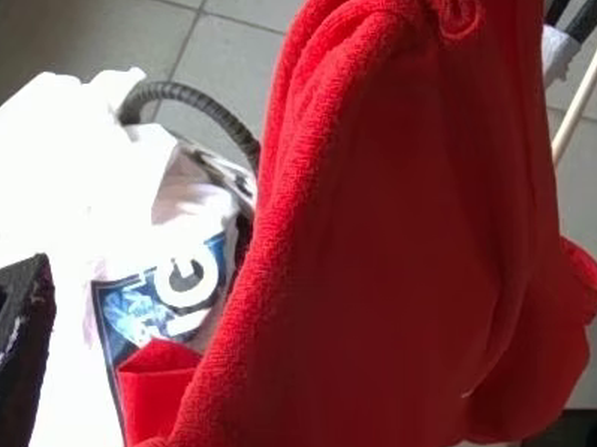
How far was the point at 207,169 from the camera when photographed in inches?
28.98

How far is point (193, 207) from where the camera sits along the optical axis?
2.346 feet

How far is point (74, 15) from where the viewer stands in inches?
47.97

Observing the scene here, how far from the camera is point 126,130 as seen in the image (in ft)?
2.370

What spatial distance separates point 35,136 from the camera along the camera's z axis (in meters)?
0.723

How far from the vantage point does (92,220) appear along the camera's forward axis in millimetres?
714
